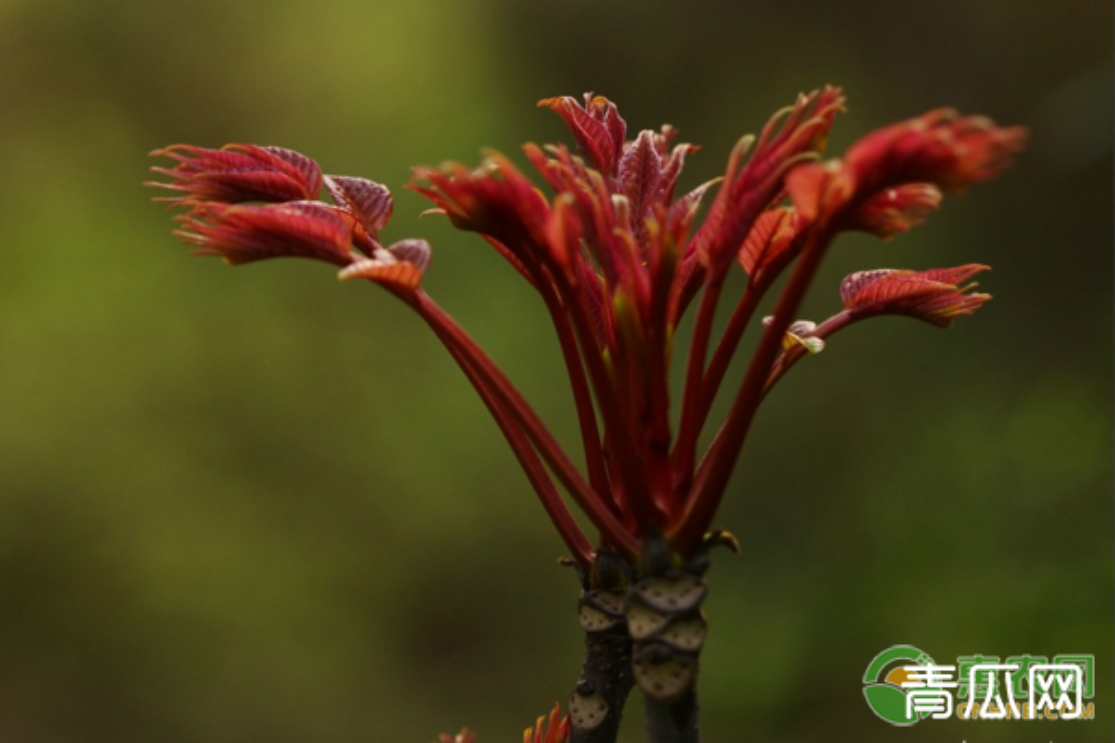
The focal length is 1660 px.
[request] For my lab report, what is the width of the curled leaf seen at <270, 231>?
[reply] About 0.7 centimetres.
[request] what depth is the cluster of shoots seen at <629, 281> at
[reply] Roughly 22.8 centimetres.
[request] What's the camera depth reading for the red stem seen at <747, 402>?
[reply] I'd say 23.0 centimetres.
[request] who is bigger, the red stem seen at <747, 402> or the curled leaf seen at <270, 231>?
[reply] Looks like the red stem.
[request] How long is the cluster of shoots seen at <629, 281>, measured along its longest visible side?
[reply] Around 11.4 centimetres long.
